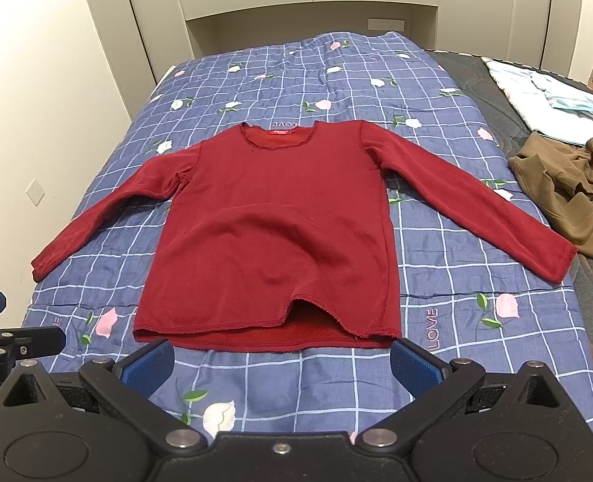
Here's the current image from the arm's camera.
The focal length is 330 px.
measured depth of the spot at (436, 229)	49.2 cm
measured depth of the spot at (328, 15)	181.3 cm
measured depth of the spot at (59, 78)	122.5 cm
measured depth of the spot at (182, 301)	45.2 cm
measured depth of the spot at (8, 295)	96.5 cm
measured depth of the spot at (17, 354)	12.6 cm
